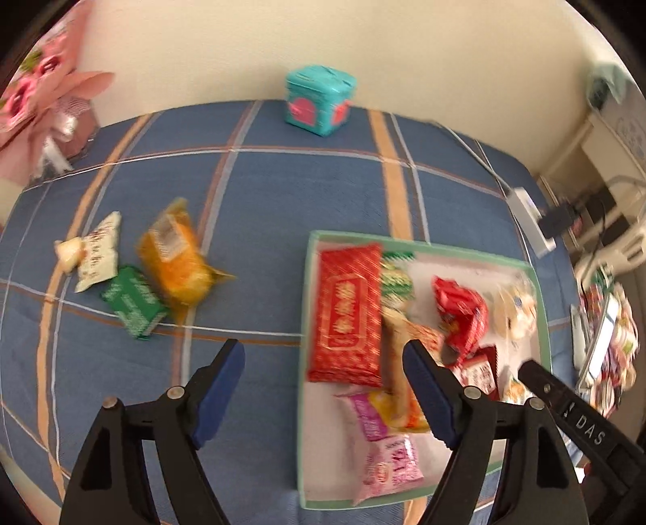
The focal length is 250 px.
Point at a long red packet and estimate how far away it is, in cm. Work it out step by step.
Position in the image: (347, 315)
Endpoints: (314, 315), (381, 315)
Apparent span = 381 - 314 = 67 px
True span ≈ 5.4 cm
Distance from the camera = focal length × true span / apparent span = 250 × 5.4 / 67 = 20.1 cm
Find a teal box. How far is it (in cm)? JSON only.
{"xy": [318, 101], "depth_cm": 25.9}
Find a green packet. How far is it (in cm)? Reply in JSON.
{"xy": [133, 303], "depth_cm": 17.0}
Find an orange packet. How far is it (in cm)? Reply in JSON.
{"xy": [177, 263], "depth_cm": 17.3}
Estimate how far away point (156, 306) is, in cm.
17.3
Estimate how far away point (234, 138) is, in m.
0.288
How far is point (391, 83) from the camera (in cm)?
31.8
